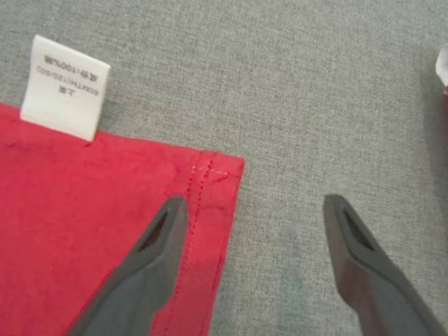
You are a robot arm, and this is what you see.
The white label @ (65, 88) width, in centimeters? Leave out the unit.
2.7
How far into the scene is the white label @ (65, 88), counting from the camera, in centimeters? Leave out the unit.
12.1
